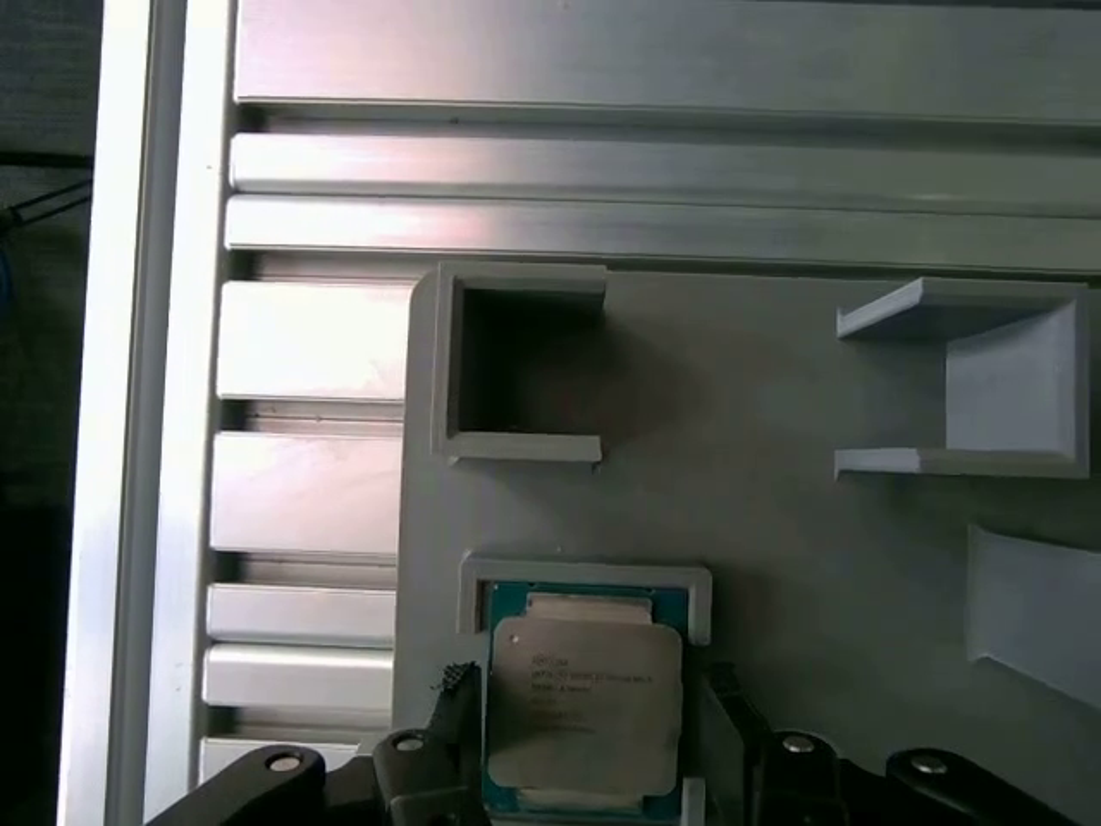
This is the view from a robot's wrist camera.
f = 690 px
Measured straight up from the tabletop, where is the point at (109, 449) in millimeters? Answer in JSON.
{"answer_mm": 0}
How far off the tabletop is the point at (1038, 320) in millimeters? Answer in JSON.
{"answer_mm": 38}
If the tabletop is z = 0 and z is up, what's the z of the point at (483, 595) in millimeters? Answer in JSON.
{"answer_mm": 17}
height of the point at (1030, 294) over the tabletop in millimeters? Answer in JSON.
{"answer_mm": 44}
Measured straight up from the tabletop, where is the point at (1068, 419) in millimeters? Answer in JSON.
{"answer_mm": 45}
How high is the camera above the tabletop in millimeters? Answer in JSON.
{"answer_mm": 177}
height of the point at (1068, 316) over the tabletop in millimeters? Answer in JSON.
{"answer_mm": 45}
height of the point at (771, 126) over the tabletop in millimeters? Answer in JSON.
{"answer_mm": 0}
